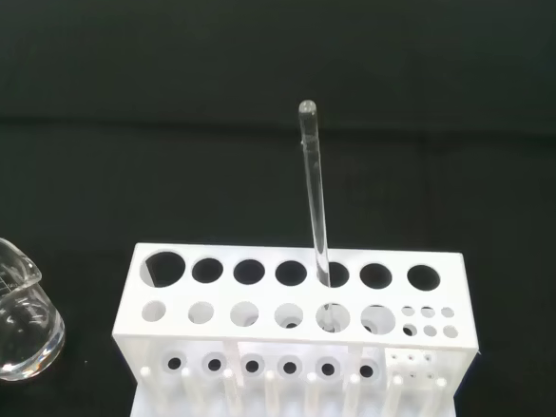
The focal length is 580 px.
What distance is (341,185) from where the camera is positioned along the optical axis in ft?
1.817

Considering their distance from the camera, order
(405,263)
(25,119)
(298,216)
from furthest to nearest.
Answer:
(25,119)
(298,216)
(405,263)

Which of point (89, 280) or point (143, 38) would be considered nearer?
point (89, 280)

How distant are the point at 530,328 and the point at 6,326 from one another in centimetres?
40.4

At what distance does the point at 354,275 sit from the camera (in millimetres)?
388

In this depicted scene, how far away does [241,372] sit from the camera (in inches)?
17.07

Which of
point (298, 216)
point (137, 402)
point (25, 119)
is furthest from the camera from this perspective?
point (25, 119)

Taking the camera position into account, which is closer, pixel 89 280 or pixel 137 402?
pixel 137 402

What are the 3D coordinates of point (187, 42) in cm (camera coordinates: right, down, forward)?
(-10.9, -20.1, 70.2)

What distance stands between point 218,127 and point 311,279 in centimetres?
27.2

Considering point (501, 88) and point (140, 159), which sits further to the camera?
point (501, 88)

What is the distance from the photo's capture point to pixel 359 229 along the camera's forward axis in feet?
1.709

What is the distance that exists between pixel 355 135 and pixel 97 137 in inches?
10.52

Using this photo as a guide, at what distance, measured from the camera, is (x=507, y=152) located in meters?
0.574

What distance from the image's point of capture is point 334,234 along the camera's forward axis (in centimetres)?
51.9

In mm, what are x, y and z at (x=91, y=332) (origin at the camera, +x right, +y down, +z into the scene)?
(-148, 99, 465)

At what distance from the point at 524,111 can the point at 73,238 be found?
46.7cm

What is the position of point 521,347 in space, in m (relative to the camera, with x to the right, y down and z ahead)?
(0.186, 0.106, 0.448)

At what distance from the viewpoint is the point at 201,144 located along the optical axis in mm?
594

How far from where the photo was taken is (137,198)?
0.552m

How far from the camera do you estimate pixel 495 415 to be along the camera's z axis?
41.6 cm

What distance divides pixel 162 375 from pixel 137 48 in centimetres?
41.9

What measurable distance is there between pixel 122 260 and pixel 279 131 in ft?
0.685
